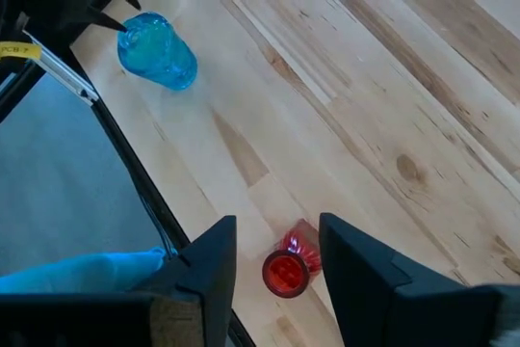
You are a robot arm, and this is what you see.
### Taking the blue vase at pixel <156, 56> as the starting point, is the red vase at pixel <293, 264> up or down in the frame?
down

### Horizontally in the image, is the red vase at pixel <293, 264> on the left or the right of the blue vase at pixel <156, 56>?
right

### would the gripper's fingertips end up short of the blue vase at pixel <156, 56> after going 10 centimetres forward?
yep

